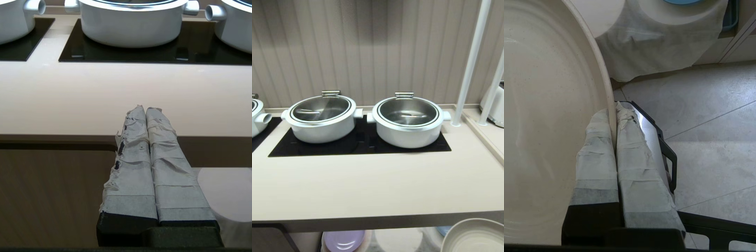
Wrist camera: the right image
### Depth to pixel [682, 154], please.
109.2cm or so.

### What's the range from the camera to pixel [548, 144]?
Depth: 16.2cm.

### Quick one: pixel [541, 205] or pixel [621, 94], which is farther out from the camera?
I think pixel [621, 94].

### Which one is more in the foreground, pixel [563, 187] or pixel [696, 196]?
That would be pixel [563, 187].

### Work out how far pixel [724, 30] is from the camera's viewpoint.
Somewhere near 62.8cm.

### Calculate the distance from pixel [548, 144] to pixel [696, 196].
Best guess: 104.7cm.

